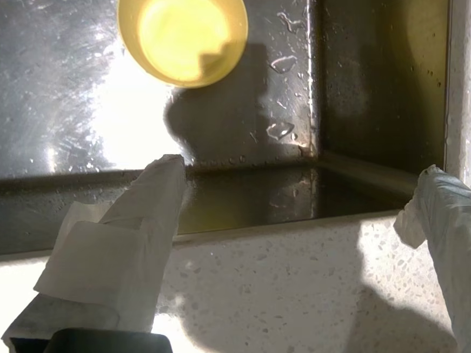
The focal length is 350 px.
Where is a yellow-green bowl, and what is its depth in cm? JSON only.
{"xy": [183, 39], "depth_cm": 36.6}
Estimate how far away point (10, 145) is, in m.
0.353
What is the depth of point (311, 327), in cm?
21.7
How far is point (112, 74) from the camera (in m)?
0.366
